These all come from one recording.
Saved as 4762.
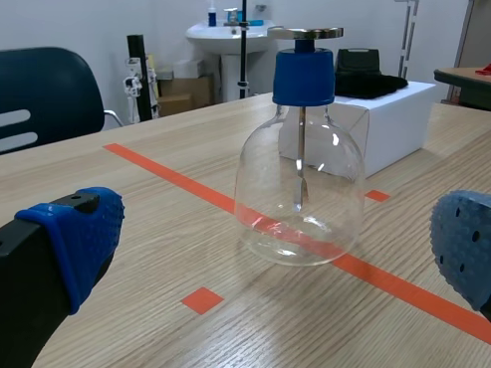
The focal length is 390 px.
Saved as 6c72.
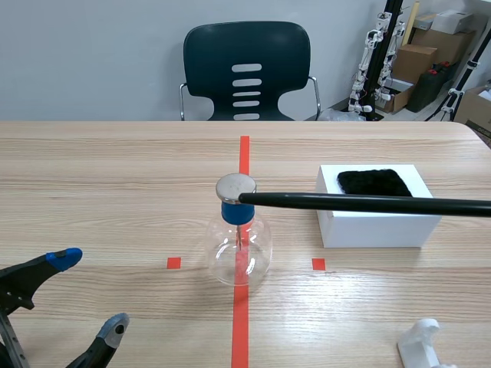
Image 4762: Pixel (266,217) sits 259 mm from the camera.
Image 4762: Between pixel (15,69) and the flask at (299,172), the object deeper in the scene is pixel (15,69).
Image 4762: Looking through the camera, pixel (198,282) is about 264 mm away.
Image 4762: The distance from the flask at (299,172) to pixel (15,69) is 784 mm.
